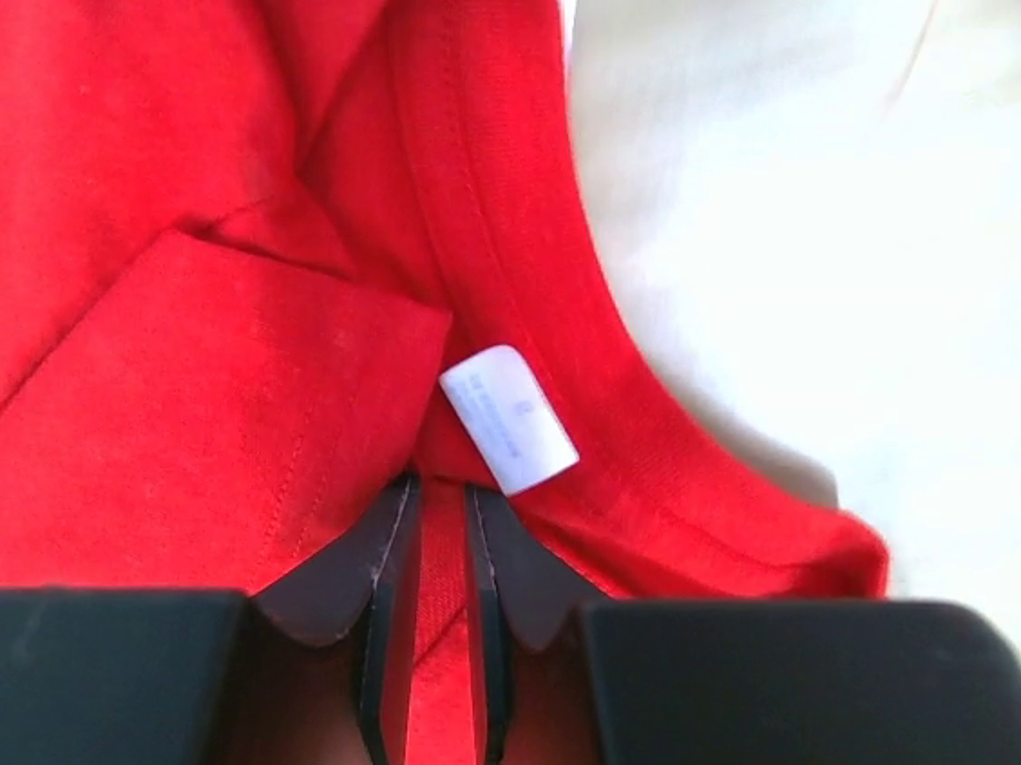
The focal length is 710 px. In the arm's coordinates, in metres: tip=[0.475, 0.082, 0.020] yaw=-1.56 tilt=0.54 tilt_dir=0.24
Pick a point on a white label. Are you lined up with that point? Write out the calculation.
White label: pixel (498, 400)
Spot straight below the gripper: (438, 493)
Error right in the picture ≈ 0.013 m
Error up in the picture ≈ 0.025 m
Picture right, in the arm's axes = (cos(yaw), sin(yaw)) = (cos(-1.56), sin(-1.56)) = (0.011, -1.000)
Picture up, in the arm's axes = (-sin(yaw), cos(yaw)) = (1.000, 0.011)
Move = error right · picture right + error up · picture up = 0.013 · (0.011, -1.000) + 0.025 · (1.000, 0.011) = (0.025, -0.013) m
New position = tip + move = (0.475, 0.082) + (0.025, -0.013) = (0.500, 0.069) m
Distance to move = √(0.025² + (-0.013)²) = 0.028 m
Lined up (within 0.02 m)? 0.028 ≥ 0.02, so no
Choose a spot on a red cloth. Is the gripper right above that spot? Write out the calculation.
Red cloth: pixel (198, 223)
Spot straight below the gripper: (438, 493)
Error right in the picture ≈ -0.042 m
Error up in the picture ≈ 0.055 m
Picture right, in the arm's axes = (cos(yaw), sin(yaw)) = (cos(-1.56), sin(-1.56)) = (0.011, -1.000)
Picture up, in the arm's axes = (-sin(yaw), cos(yaw)) = (1.000, 0.011)
Move = error right · picture right + error up · picture up = -0.042 · (0.011, -1.000) + 0.055 · (1.000, 0.011) = (0.055, 0.043) m
New position = tip + move = (0.475, 0.082) + (0.055, 0.043) = (0.530, 0.125) m
Distance to move = √(0.055² + 0.043²) = 0.070 m
Lined up (within 0.02 m)? 0.070 ≥ 0.02, so no
